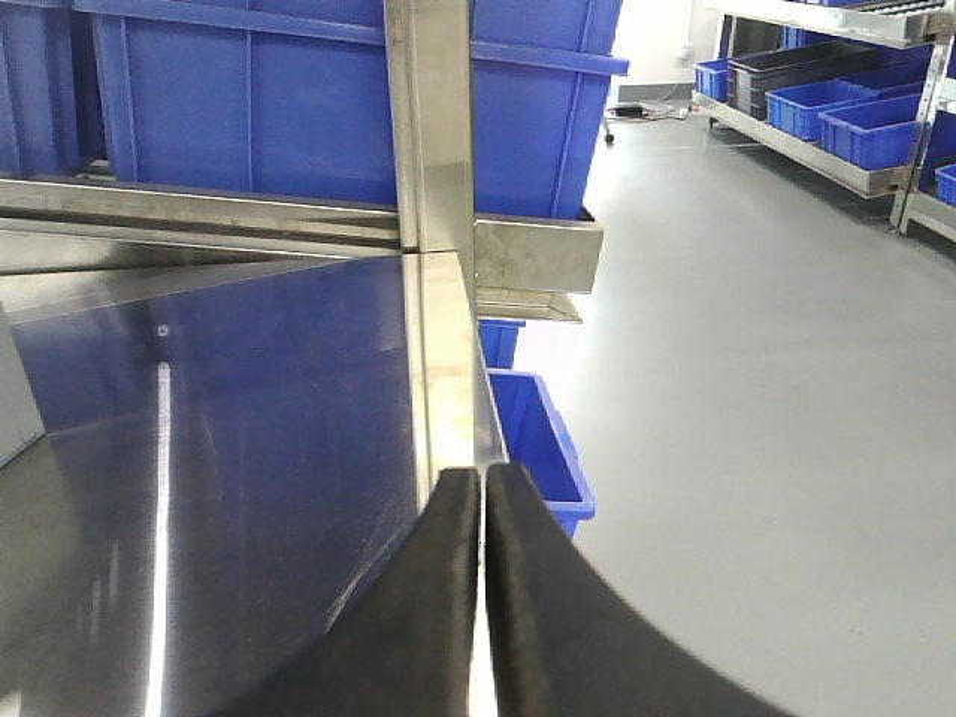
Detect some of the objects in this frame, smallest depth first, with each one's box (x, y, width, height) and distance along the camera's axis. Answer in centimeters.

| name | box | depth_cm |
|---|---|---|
| blue plastic bin | [0, 0, 79, 178] | 65.5 |
| blue plastic bin | [75, 0, 552, 218] | 66.2 |
| metal shelf rack | [0, 0, 603, 321] | 72.1 |
| blue plastic bin | [488, 369, 108, 167] | 107.7 |
| blue plastic bin | [935, 164, 21, 42] | 264.4 |
| blue plastic bin | [820, 94, 100, 76] | 285.2 |
| blue plastic bin | [766, 81, 111, 61] | 336.1 |

